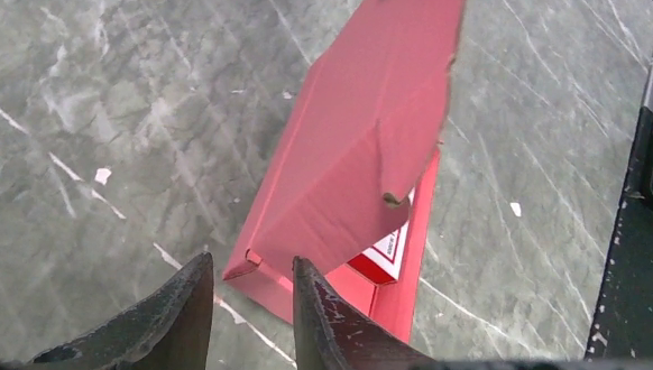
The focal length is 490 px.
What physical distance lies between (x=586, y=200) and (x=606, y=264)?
4.6 centimetres

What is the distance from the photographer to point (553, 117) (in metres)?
0.386

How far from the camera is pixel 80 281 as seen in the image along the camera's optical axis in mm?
176

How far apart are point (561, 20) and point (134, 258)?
43.7cm

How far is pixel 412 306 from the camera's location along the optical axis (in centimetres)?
22.5

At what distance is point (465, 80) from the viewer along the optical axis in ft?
1.162

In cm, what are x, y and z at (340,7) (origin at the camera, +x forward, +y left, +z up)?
(32.8, -0.8, 11.7)

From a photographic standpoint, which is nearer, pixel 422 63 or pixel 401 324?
pixel 422 63

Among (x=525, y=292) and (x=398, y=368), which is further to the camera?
(x=525, y=292)

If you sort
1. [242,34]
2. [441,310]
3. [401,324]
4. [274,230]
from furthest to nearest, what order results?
[242,34], [441,310], [401,324], [274,230]

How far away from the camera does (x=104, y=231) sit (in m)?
0.190

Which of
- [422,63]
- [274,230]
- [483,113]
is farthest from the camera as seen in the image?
[483,113]

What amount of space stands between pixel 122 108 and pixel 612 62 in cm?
44.1

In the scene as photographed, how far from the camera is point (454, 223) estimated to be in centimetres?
28.5

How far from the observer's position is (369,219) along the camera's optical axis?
0.464 ft

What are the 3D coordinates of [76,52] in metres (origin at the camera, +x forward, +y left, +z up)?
(0.221, 0.119, 0.063)

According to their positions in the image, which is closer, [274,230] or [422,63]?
[422,63]

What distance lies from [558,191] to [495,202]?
0.064 metres

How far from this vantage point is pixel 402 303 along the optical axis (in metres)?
0.223

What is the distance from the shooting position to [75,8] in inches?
9.09

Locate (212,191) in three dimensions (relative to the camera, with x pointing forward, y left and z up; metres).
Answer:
(0.222, 0.053, -0.003)

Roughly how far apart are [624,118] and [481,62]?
151 mm

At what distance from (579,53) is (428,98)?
1.330 ft
